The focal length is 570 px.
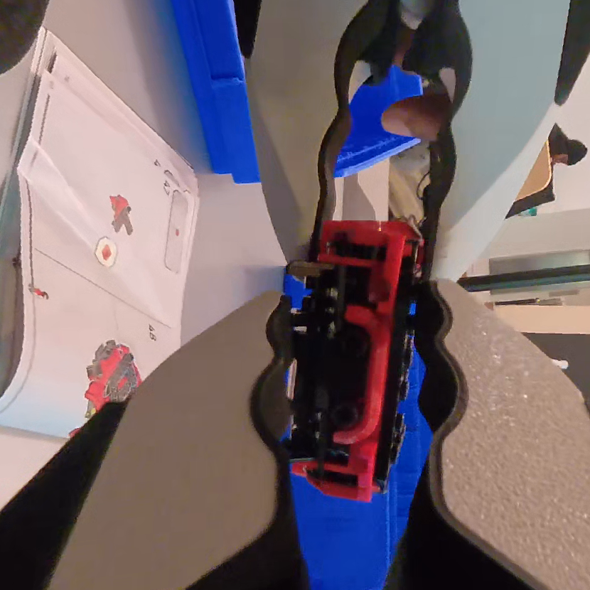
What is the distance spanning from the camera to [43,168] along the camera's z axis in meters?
0.293

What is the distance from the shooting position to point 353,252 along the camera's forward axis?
0.134 metres

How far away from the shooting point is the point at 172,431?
8.9cm

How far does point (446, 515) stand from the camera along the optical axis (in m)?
0.070

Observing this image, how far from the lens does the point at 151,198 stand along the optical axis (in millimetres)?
363

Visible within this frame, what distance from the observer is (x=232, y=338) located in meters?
0.110

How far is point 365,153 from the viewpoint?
0.513m
